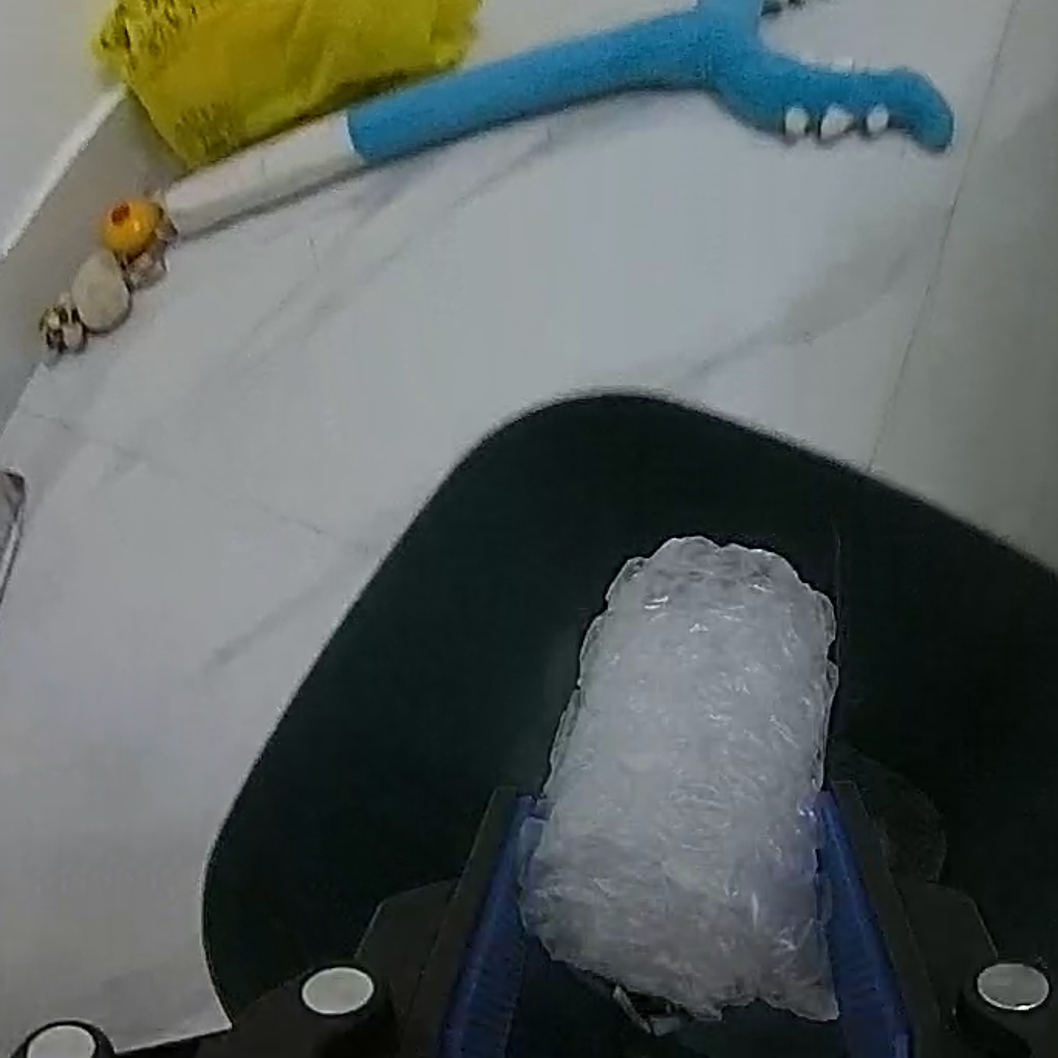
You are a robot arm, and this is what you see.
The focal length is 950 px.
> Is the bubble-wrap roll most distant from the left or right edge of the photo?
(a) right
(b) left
b
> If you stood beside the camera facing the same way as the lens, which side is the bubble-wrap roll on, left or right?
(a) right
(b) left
a
